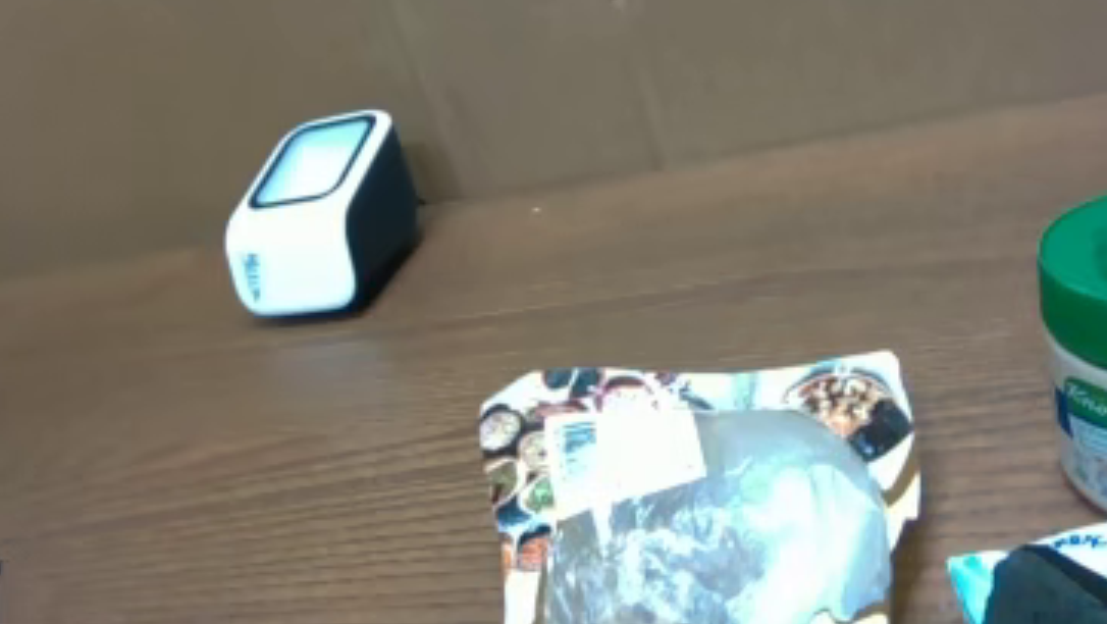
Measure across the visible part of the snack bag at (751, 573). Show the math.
Real size ≈ 11.5 cm
Edges: (504, 586), (889, 566)
Apparent size = √((889 − 504)² + (586 − 566)²) = 386 px
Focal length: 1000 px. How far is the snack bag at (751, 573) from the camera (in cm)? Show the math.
Distance from the camera = focal length × real size ÷ apparent size = 1000 × 11.5 ÷ 386 = 29.8 cm
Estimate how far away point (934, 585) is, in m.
0.303
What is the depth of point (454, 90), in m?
0.671
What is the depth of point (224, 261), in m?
0.751
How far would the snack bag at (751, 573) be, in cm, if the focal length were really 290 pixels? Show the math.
Distance from the camera = focal length × real size ÷ apparent size = 290 × 11.5 ÷ 386 = 8.6 cm
